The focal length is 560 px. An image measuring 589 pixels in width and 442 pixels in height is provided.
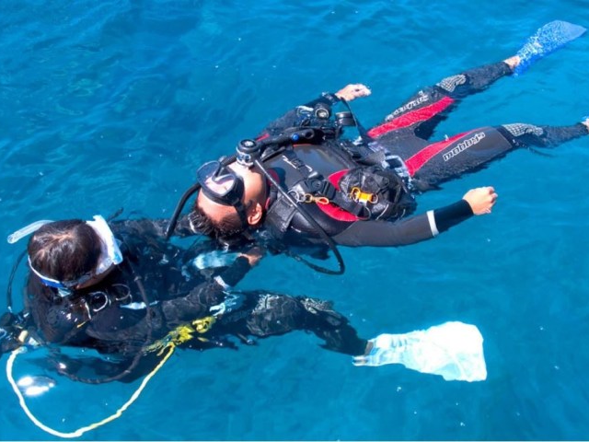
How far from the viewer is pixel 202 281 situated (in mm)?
3858

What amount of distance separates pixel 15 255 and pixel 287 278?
247 cm

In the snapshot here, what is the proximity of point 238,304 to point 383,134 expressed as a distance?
215cm

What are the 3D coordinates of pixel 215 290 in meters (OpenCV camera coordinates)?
(-0.50, 0.44, 3.51)

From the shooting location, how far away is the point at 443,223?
373cm

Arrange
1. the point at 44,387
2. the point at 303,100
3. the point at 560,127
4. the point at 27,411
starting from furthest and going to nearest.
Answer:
the point at 303,100 > the point at 560,127 > the point at 44,387 > the point at 27,411

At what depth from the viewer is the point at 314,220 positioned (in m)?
3.61

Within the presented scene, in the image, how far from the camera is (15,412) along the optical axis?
431 centimetres

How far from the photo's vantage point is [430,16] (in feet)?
23.6

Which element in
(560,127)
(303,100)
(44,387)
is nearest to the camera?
(44,387)

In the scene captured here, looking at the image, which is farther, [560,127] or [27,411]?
[560,127]

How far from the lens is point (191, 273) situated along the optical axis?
4.01m

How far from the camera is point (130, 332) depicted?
11.0 ft

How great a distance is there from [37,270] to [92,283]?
309 mm

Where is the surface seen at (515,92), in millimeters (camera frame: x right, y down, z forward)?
(2507, -1454, 6325)

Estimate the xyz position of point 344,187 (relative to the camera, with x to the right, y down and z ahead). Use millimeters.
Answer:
(368, -246, 4092)

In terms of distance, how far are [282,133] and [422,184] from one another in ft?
4.13

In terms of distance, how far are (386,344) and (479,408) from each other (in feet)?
2.74

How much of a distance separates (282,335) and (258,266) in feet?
2.34

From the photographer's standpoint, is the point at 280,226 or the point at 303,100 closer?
the point at 280,226

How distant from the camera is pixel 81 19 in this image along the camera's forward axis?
23.2ft

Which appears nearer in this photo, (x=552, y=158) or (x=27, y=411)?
(x=27, y=411)

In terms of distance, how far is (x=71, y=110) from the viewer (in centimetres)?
612
